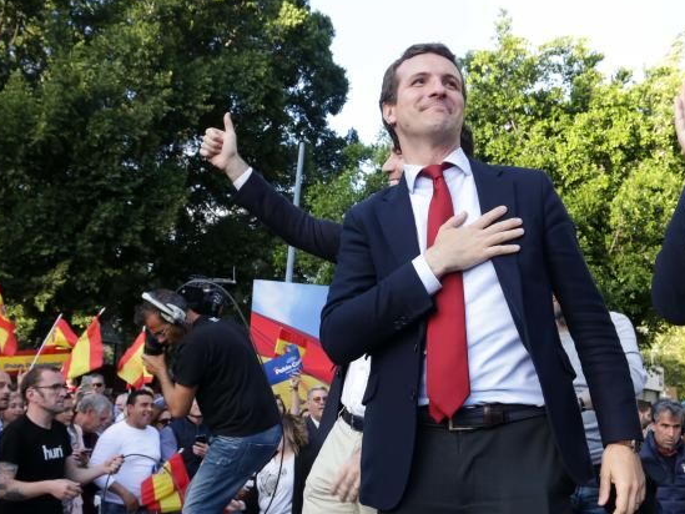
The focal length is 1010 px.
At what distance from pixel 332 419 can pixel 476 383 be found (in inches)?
55.3

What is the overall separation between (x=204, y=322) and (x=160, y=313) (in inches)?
9.7

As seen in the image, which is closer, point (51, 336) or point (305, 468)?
point (305, 468)

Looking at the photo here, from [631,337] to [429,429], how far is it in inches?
110

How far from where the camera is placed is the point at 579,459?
2.44 metres

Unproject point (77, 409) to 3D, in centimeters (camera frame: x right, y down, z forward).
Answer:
(-283, 164, 1098)

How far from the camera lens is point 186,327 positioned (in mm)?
5689

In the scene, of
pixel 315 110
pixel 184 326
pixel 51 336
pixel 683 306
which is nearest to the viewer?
pixel 683 306

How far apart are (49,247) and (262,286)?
12.1m

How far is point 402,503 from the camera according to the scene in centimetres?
246

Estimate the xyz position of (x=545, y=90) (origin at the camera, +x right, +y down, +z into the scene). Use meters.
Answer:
(4.77, -3.90, 23.69)

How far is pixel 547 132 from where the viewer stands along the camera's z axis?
23370 mm

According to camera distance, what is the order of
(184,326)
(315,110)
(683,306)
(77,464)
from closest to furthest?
(683,306)
(184,326)
(77,464)
(315,110)

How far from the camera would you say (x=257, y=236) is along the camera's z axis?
93.7 ft

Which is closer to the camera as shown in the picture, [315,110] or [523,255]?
[523,255]

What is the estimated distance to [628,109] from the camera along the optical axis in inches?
900

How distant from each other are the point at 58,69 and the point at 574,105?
11812 millimetres

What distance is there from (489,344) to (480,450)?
273mm

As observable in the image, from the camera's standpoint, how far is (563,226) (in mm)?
2698

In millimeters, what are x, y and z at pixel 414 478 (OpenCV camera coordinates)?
(178, 543, 2469)

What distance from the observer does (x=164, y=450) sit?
10.7 m

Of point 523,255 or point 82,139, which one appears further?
point 82,139

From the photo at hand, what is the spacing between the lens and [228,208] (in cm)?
2879
